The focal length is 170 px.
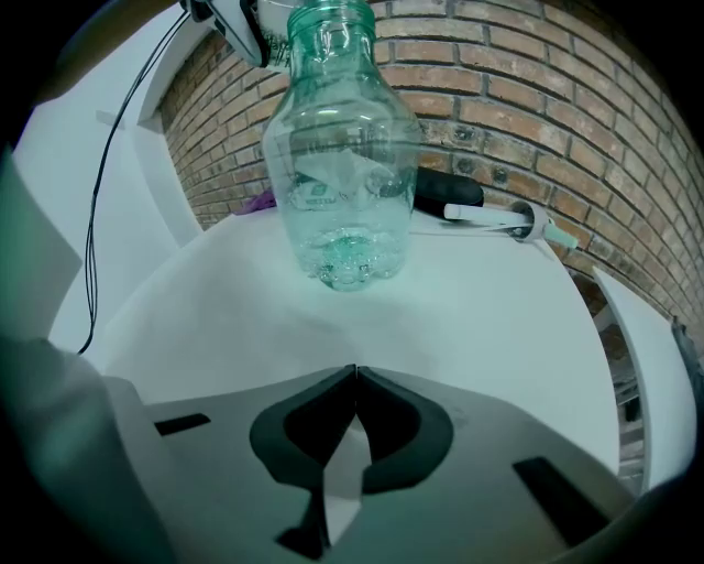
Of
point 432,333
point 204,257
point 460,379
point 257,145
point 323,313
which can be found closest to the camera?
point 460,379

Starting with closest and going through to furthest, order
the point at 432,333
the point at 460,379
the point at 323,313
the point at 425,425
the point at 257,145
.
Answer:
the point at 425,425, the point at 460,379, the point at 432,333, the point at 323,313, the point at 257,145

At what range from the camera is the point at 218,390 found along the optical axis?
99 millimetres

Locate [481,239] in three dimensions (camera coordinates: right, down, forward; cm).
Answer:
(18.9, -7.2, 21.4)

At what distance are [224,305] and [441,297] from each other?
0.763ft

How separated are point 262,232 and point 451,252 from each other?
1.031 ft

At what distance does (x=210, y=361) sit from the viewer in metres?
0.115

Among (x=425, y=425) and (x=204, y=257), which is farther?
(x=204, y=257)

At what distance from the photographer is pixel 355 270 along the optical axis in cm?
15.1

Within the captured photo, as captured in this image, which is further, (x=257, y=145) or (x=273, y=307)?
(x=257, y=145)

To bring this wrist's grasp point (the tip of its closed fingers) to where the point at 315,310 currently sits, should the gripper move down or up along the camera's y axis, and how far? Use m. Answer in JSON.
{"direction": "up", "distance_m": 0.031}

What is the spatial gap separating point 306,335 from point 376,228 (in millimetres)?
104

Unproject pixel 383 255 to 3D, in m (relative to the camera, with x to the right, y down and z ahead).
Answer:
(0.023, -0.028, 0.147)

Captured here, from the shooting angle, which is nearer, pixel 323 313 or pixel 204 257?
pixel 323 313

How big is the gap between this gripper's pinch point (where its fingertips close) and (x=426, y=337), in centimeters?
6.5

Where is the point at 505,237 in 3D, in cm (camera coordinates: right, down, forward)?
(25.0, -8.3, 21.9)

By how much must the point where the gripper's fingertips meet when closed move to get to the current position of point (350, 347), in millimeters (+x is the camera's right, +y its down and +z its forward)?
(2, -7, 16)

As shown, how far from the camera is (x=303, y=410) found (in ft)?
0.202

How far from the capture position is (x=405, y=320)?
0.443 ft

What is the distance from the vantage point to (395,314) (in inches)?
5.49

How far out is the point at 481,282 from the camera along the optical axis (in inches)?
6.15

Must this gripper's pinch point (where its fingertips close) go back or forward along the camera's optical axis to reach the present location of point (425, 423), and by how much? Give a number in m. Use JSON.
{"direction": "back", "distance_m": 0.055}

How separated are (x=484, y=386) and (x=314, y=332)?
0.453ft

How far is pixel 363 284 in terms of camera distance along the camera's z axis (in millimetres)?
164

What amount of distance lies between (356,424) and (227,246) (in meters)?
0.344

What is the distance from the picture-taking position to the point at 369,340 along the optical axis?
4.91 inches

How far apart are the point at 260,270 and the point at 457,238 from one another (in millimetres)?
278
